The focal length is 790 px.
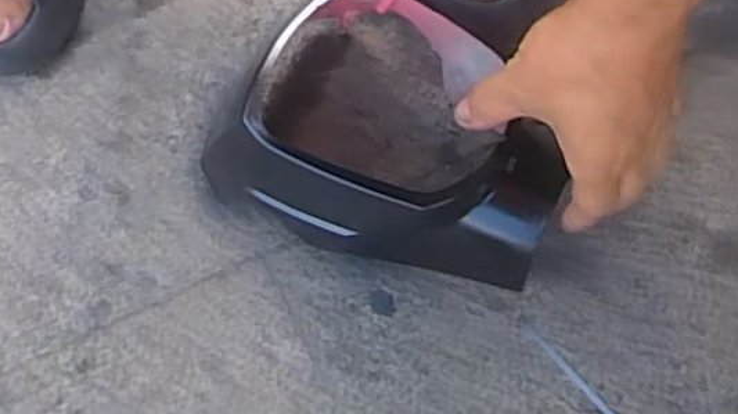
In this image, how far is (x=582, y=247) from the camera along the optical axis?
0.50 metres

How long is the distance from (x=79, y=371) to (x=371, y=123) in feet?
0.78

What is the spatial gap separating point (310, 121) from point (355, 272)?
10.7 centimetres

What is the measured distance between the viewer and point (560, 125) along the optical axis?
38.0 cm

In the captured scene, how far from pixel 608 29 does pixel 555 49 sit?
0.103 feet

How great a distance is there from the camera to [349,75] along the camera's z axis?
53.7 cm

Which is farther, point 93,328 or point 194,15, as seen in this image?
point 194,15

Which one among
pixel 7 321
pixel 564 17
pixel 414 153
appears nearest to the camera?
pixel 564 17

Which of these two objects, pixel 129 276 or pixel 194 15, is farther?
pixel 194 15

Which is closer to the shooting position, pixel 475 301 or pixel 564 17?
pixel 564 17

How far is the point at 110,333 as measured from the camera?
0.46 metres

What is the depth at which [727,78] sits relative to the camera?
1.820 ft

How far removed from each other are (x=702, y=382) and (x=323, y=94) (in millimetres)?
292

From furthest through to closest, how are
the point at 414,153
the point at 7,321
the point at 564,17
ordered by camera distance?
the point at 414,153
the point at 7,321
the point at 564,17

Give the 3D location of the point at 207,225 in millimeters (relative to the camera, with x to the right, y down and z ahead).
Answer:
(-100, 11, 489)

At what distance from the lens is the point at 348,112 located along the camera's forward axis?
0.53 meters

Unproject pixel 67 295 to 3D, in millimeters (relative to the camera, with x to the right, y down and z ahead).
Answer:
(-180, 53, 467)

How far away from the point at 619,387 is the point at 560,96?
191 millimetres

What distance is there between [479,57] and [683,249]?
175mm

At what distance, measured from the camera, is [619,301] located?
48.7cm

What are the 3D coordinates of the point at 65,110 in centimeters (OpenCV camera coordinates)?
(-19.9, -6.4, 51.3)

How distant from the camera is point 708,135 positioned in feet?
1.75

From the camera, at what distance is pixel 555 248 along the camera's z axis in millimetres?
500
